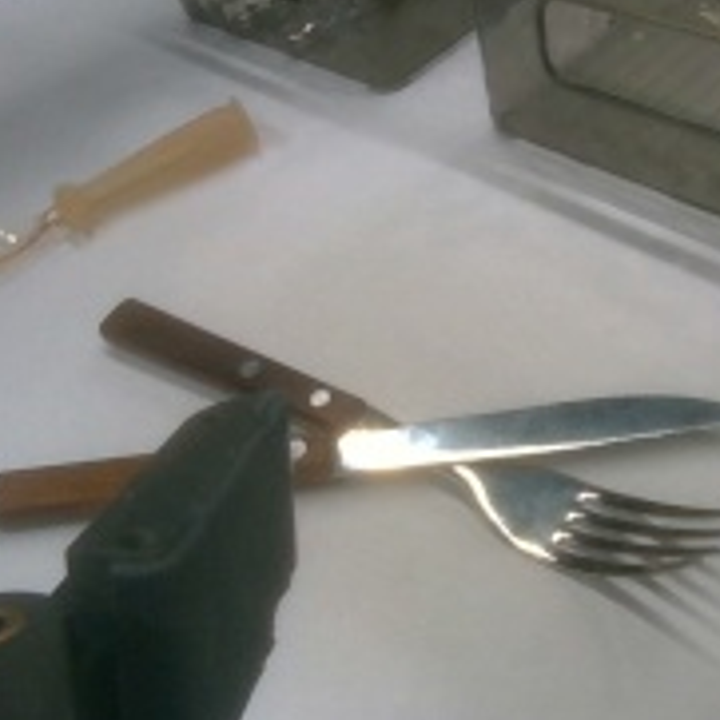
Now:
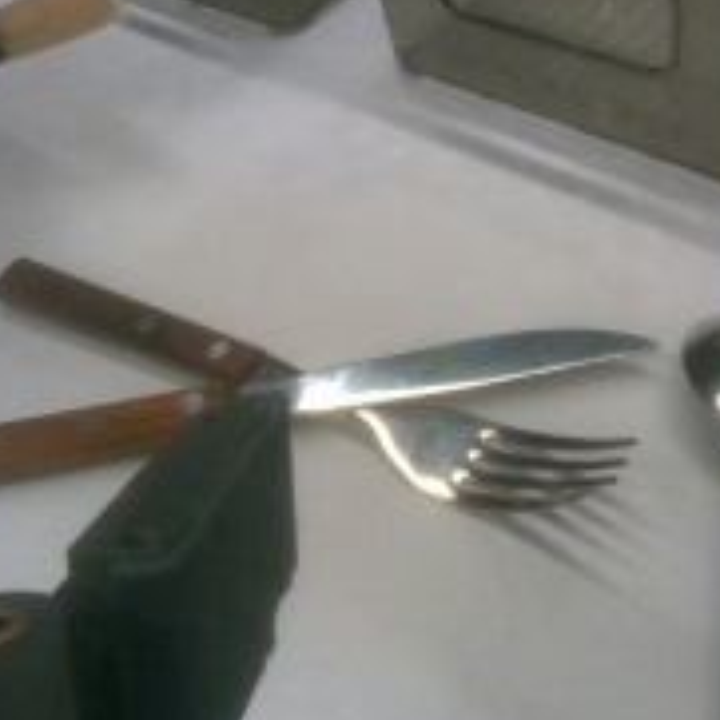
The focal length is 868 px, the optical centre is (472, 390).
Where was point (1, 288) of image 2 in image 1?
[109, 327]
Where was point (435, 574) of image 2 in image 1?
[532, 634]
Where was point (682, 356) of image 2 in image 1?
out of view
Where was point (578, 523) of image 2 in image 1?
[678, 592]
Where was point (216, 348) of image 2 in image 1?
[318, 396]
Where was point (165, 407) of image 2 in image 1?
hidden
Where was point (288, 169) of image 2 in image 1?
[386, 223]
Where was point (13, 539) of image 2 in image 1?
hidden
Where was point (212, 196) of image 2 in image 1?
[312, 247]
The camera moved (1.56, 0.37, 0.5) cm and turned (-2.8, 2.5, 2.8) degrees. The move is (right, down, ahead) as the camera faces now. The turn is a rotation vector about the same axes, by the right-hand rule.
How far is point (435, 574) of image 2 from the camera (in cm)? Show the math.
In image 1: (532, 634)
Lens distortion: small
With the camera's turn undone = (532, 634) rotated by (2.8, -2.5, -2.8) degrees = (504, 586)
Shift in x = 504 - 435 = 69 px
Pixels from centre = 504 - 472 = 32 px
Depth = (focal length * move right - pixels from centre * move ahead) / shift = (868 * 1.56 - 32 * 0.5) / 69 = (1354.08 - 16) / 69 = 1338.08 / 69 = 19.4 cm
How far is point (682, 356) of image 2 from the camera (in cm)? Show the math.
In image 1: out of view, so can't triangulate
Depth ≈ 21.7 cm
